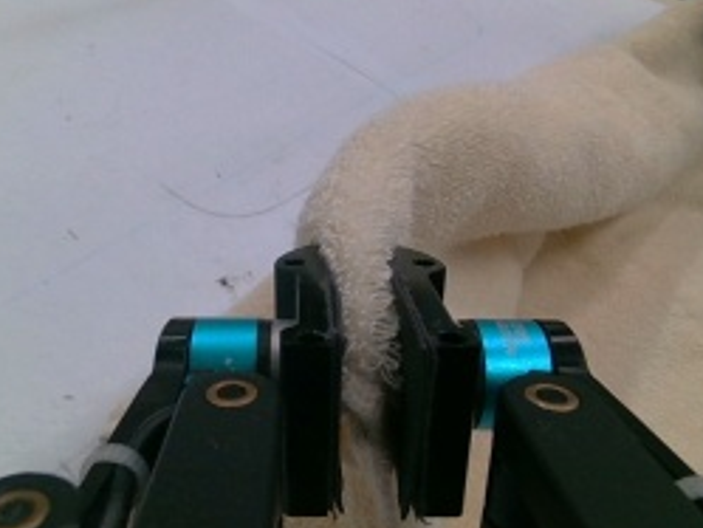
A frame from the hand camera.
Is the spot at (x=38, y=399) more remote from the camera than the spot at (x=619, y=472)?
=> Yep
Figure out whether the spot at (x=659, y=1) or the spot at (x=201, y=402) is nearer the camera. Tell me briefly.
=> The spot at (x=201, y=402), I think.
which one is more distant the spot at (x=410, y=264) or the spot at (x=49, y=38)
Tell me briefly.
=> I'd go with the spot at (x=49, y=38).
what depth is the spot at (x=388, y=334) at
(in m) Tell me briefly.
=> Close to 0.09 m.
